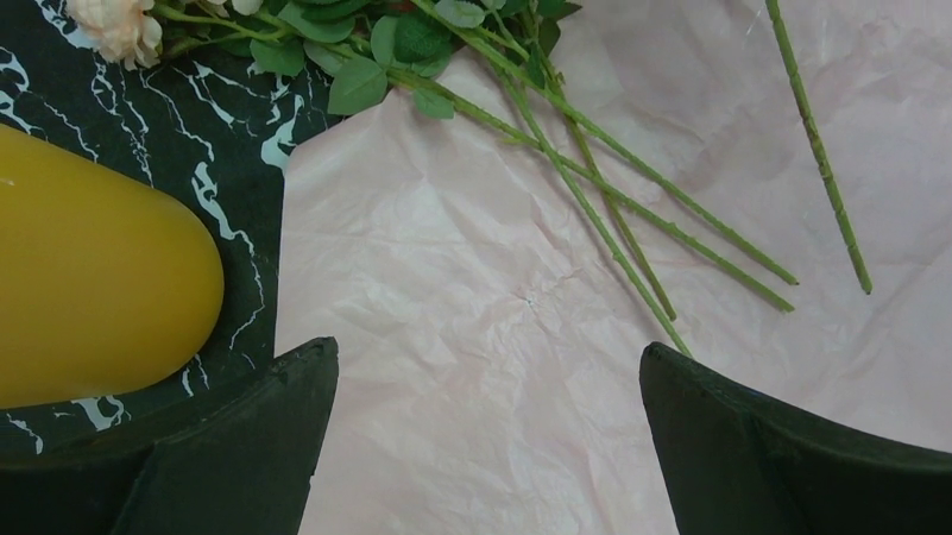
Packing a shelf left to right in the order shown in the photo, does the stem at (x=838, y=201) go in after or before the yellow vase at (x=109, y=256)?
After

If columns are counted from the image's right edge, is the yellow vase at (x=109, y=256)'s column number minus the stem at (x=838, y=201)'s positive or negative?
Positive

